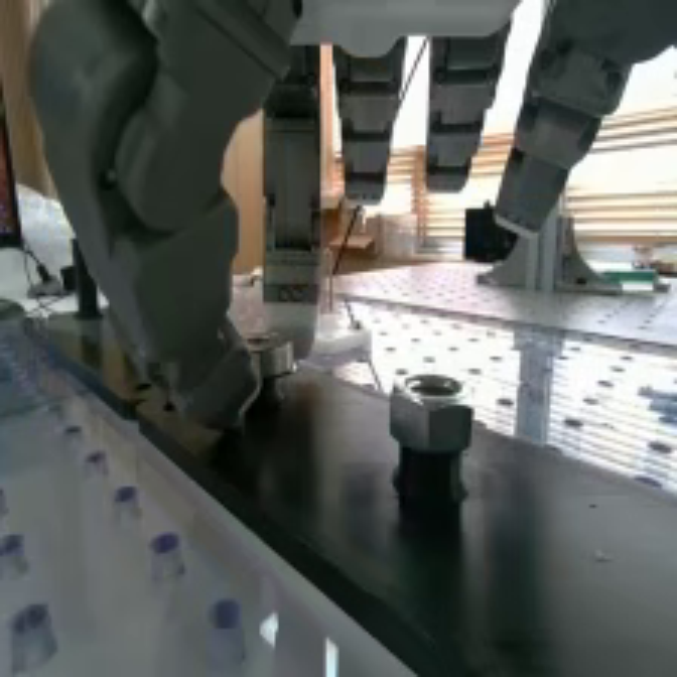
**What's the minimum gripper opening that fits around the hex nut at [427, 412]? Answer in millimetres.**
18 millimeters.

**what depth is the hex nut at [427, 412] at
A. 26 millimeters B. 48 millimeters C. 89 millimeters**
C

